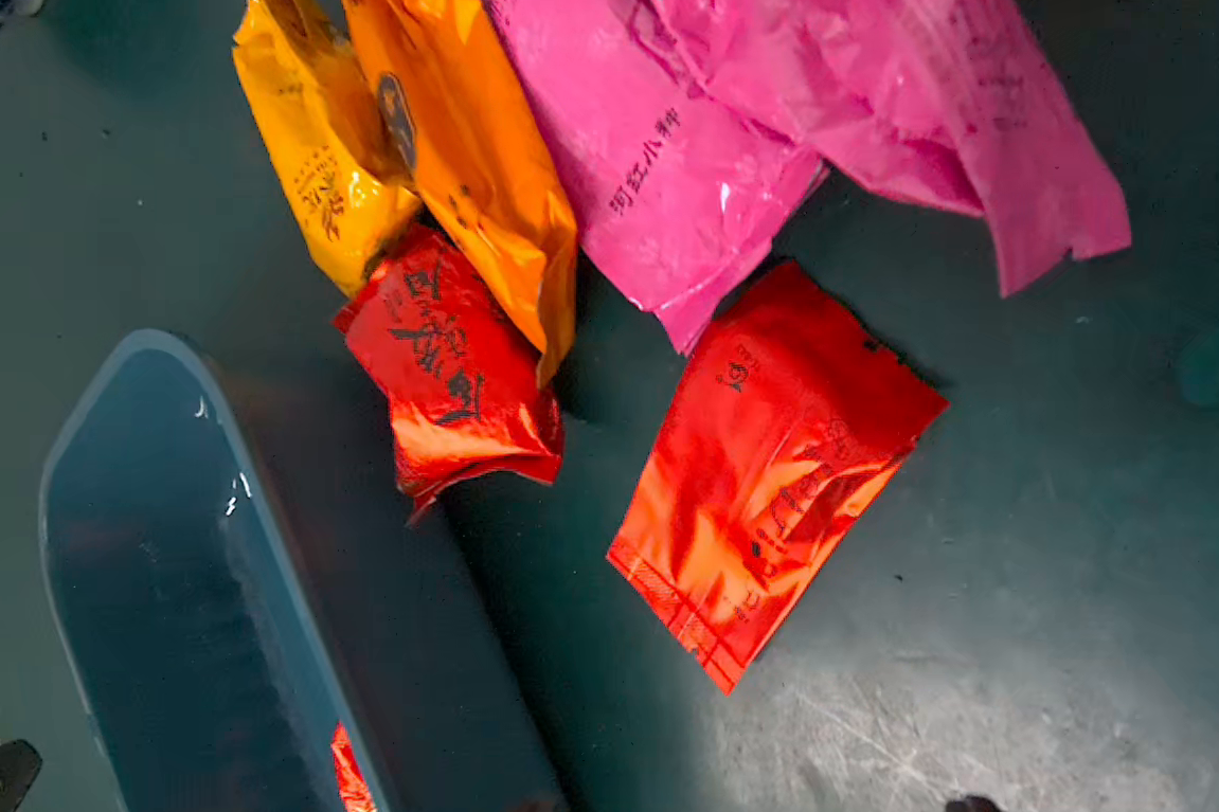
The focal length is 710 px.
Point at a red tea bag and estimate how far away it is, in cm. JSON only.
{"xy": [803, 414], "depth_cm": 16.9}
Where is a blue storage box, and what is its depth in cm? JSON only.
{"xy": [266, 616], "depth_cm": 33.1}
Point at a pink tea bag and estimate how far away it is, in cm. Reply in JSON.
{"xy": [682, 180], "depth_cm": 17.1}
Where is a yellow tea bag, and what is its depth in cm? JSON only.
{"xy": [343, 176], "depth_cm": 21.4}
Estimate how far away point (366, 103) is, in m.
0.213
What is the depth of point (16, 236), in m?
0.415
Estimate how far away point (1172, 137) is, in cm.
14.5
